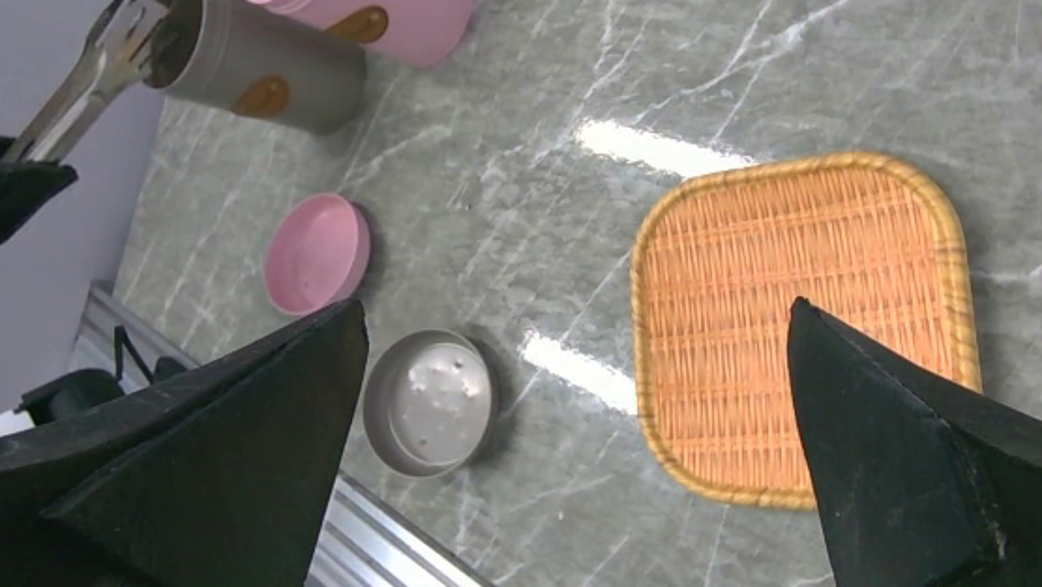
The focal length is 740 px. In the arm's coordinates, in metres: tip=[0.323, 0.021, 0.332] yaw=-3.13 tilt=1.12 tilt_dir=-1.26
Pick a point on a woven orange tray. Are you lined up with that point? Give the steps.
Woven orange tray: pixel (853, 231)
Spot straight below the gripper: (891, 336)
Gap right in the image ≈ -0.014 m
Gap up in the image ≈ 0.059 m
Image right, in the arm's axes = (cos(yaw), sin(yaw)) = (cos(-3.13), sin(-3.13)) = (-1.000, -0.012)
Image up, in the arm's axes = (-sin(yaw), cos(yaw)) = (0.012, -1.000)
Move = gap right × image right + gap up × image up = -0.014 × (-1.000, -0.012) + 0.059 × (0.012, -1.000) = (0.015, -0.059) m
Target = tip + move = (0.323, 0.021) + (0.015, -0.059) = (0.338, -0.038) m
Distance to move = √(0.015² + (-0.059)²) = 0.061 m
Lined up (within 0.02 m)? 0.061 ≥ 0.02, so no
